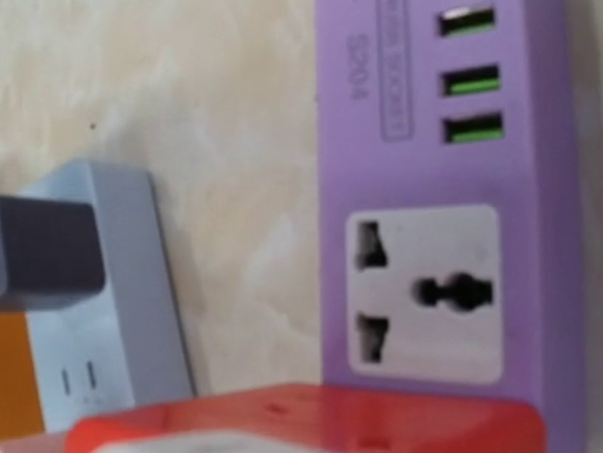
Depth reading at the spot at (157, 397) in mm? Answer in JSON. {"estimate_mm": 198}
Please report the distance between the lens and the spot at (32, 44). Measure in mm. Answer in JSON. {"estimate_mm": 272}
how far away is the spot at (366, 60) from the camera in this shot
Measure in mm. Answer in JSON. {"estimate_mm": 148}
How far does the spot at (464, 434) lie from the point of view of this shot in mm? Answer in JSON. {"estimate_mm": 105}
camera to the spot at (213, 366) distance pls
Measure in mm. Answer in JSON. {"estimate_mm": 209}
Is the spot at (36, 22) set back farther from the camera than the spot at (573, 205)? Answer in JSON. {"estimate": true}
